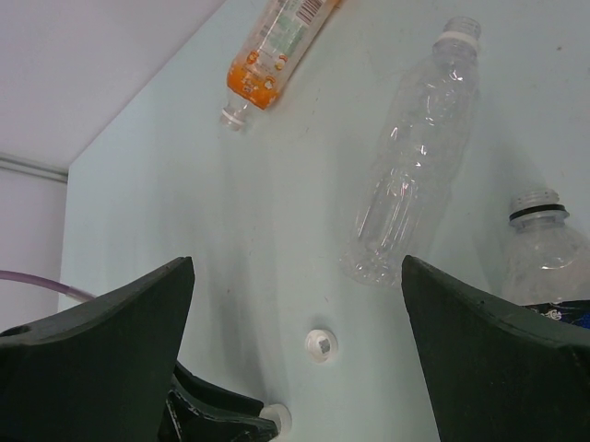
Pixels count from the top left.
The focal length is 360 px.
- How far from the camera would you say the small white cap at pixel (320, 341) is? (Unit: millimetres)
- Close to 338 millimetres.
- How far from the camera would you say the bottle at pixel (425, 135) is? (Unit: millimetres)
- Close to 310 millimetres.
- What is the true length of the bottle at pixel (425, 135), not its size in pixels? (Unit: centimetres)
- 22.5 centimetres.
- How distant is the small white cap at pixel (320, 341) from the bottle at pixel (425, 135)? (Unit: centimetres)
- 20.8 centimetres
